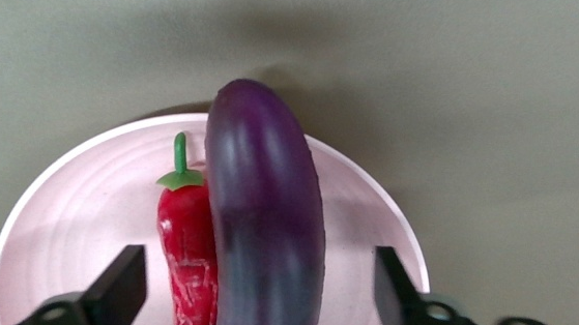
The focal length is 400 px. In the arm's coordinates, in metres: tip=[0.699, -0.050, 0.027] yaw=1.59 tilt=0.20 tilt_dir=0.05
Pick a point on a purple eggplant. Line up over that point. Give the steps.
Purple eggplant: pixel (263, 214)
Where the gripper would land: (261, 256)
Error right in the image ≈ 0.004 m
Error up in the image ≈ 0.042 m
Image right, in the arm's axes = (cos(yaw), sin(yaw)) = (cos(1.59), sin(1.59)) = (-0.019, 1.000)
Image up, in the arm's axes = (-sin(yaw), cos(yaw)) = (-1.000, -0.019)
Move = error right × image right + error up × image up = 0.004 × (-0.019, 1.000) + 0.042 × (-1.000, -0.019) = (-0.042, 0.003) m
Target = tip + move = (0.699, -0.050) + (-0.042, 0.003) = (0.657, -0.047) m
Length of the move = √((-0.042)² + 0.003²) = 0.042 m
Lined up already (within 0.02 m)? 0.042 ≥ 0.02, so no
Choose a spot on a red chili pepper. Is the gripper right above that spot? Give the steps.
Red chili pepper: pixel (189, 256)
Where the gripper would land: (261, 256)
Error right in the image ≈ -0.028 m
Error up in the image ≈ 0.006 m
Image right, in the arm's axes = (cos(yaw), sin(yaw)) = (cos(1.59), sin(1.59)) = (-0.019, 1.000)
Image up, in the arm's axes = (-sin(yaw), cos(yaw)) = (-1.000, -0.019)
Move = error right × image right + error up × image up = -0.028 × (-0.019, 1.000) + 0.006 × (-1.000, -0.019) = (-0.005, -0.028) m
Target = tip + move = (0.699, -0.050) + (-0.005, -0.028) = (0.694, -0.078) m
Length of the move = √((-0.005)² + (-0.028)²) = 0.028 m
Lined up (within 0.02 m)? 0.028 ≥ 0.02, so no
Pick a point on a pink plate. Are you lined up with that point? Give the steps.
Pink plate: pixel (77, 214)
Where the gripper would land: (261, 256)
Error right in the image ≈ -0.085 m
Error up in the image ≈ 0.009 m
Image right, in the arm's axes = (cos(yaw), sin(yaw)) = (cos(1.59), sin(1.59)) = (-0.019, 1.000)
Image up, in the arm's axes = (-sin(yaw), cos(yaw)) = (-1.000, -0.019)
Move = error right × image right + error up × image up = -0.085 × (-0.019, 1.000) + 0.009 × (-1.000, -0.019) = (-0.007, -0.085) m
Target = tip + move = (0.699, -0.050) + (-0.007, -0.085) = (0.692, -0.135) m
Length of the move = √((-0.007)² + (-0.085)²) = 0.085 m
Lined up (within 0.02 m)? 0.085 ≥ 0.02, so no
